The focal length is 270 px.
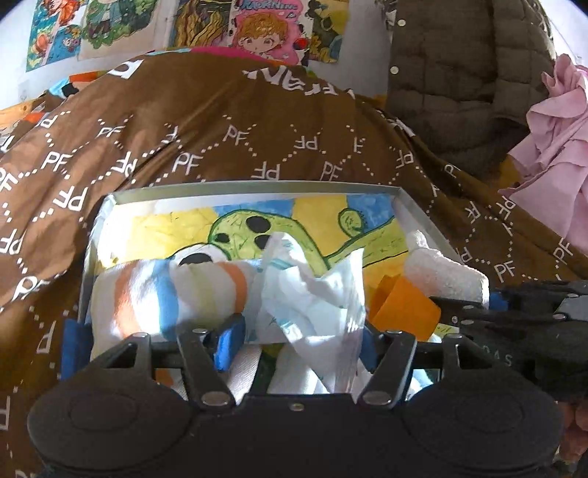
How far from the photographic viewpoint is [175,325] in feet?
0.43

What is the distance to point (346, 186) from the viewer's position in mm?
332

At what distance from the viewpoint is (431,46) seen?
442 millimetres

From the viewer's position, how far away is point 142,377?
6.2 cm

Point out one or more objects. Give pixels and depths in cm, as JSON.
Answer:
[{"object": "tissue pack", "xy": [312, 294], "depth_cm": 13.4}, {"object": "tray", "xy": [254, 188], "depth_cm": 28.9}]

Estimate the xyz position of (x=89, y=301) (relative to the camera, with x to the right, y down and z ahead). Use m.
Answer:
(-0.150, 0.035, 0.154)

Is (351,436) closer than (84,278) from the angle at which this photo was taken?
Yes

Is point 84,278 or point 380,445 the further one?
point 84,278

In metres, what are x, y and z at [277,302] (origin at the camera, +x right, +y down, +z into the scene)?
(-0.010, 0.025, 0.138)

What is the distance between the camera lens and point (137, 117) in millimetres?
273

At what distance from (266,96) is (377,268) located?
29.5 cm

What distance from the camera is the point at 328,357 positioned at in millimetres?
123

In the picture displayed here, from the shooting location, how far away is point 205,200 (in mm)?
274

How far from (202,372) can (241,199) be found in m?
0.24

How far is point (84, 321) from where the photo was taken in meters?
0.14

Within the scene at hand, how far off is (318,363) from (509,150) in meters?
0.57

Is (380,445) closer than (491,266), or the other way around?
(380,445)

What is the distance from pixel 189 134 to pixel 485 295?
1.137 feet
